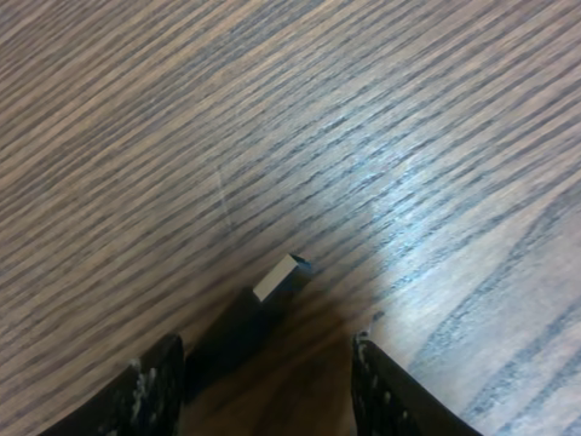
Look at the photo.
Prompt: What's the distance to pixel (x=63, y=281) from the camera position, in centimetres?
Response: About 11.4 centimetres.

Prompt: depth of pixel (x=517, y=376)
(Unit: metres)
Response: About 0.100 metres.

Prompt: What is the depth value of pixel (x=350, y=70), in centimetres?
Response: About 11.4 centimetres.

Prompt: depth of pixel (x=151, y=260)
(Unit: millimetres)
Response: About 112 millimetres.

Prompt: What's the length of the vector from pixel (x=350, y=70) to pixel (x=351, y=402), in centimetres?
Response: About 9.1 centimetres.

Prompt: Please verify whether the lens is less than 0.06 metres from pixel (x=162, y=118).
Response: No.

